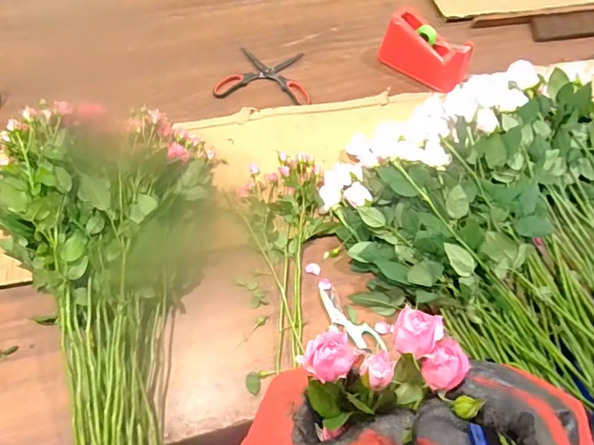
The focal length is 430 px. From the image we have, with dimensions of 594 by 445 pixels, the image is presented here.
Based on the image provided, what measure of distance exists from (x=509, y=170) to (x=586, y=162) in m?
0.23

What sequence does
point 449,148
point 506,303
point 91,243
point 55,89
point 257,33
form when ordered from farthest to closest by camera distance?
point 257,33
point 55,89
point 449,148
point 506,303
point 91,243

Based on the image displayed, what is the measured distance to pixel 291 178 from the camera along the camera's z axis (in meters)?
0.78

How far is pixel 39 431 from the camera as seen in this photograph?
0.59m

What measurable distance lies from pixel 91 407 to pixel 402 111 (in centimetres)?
80.1

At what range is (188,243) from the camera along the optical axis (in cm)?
71.2

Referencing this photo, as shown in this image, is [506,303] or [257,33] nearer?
[506,303]

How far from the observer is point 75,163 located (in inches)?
26.08

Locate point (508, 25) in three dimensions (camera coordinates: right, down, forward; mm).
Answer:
(574, -538, 1209)

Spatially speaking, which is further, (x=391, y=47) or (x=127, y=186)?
(x=391, y=47)

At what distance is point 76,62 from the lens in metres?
1.03

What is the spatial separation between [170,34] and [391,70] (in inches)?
22.14

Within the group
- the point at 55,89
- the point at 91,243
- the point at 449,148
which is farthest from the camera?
the point at 55,89

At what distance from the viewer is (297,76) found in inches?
40.43

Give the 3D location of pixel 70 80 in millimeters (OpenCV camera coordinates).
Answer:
(-522, -328, 982)

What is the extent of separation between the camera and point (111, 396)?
56.7 centimetres

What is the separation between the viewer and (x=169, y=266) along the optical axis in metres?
0.68

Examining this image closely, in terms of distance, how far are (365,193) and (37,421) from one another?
1.999ft

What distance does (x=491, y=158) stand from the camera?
74.9cm

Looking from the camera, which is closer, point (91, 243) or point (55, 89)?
point (91, 243)

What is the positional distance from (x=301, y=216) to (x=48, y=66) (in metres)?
0.75

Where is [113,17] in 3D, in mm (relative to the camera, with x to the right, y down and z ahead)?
(-489, -547, 1140)

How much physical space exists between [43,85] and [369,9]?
84.9 centimetres
